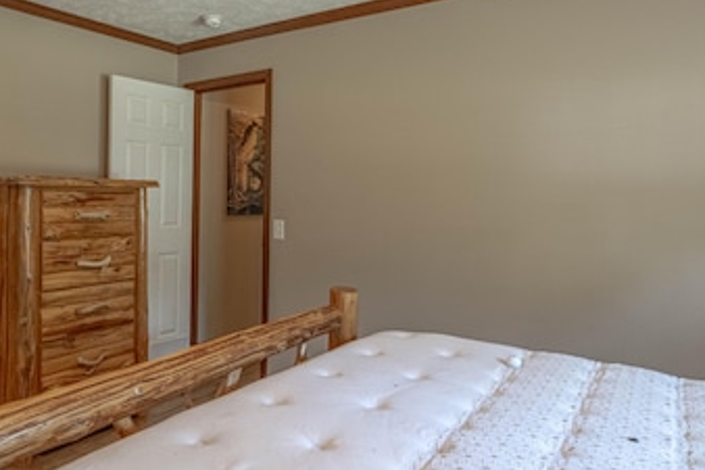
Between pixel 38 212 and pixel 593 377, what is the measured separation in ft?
7.73

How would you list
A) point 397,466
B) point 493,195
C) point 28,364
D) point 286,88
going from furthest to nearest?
point 286,88, point 493,195, point 28,364, point 397,466

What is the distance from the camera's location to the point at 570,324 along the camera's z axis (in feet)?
9.00

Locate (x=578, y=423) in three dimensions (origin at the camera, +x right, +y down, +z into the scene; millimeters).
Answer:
(501, 427, 1390)

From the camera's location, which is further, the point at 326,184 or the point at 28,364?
the point at 326,184

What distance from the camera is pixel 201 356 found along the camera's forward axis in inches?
58.2

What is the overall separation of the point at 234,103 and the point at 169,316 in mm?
1748

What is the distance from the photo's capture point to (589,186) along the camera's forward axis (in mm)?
2684

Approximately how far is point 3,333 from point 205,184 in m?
1.91

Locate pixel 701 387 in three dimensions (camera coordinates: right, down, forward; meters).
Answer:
(0.93, 0.41, 1.71)

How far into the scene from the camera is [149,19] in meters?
3.16

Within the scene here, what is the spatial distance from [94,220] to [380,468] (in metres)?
2.23

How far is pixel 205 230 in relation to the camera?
4.03m

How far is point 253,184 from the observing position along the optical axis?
4113 millimetres

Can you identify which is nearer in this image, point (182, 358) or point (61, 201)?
point (182, 358)

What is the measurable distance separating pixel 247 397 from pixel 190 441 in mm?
243

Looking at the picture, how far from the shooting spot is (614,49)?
261cm

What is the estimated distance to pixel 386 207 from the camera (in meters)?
3.15

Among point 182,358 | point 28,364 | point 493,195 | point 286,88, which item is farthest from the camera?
point 286,88

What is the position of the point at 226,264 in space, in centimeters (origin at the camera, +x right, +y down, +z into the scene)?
(-101, 22, 413)

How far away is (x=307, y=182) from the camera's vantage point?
11.1 feet

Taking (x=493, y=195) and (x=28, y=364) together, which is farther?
(x=493, y=195)

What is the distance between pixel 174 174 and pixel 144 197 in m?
0.84
